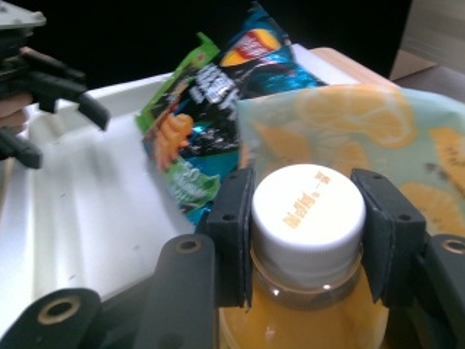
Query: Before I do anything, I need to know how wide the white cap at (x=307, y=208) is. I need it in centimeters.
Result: 3 centimeters
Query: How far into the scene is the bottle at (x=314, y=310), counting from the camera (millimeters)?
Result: 90 millimeters
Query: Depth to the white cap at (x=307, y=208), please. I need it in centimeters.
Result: 8 centimeters
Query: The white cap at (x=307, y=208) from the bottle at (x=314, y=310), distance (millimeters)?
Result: 30 millimeters
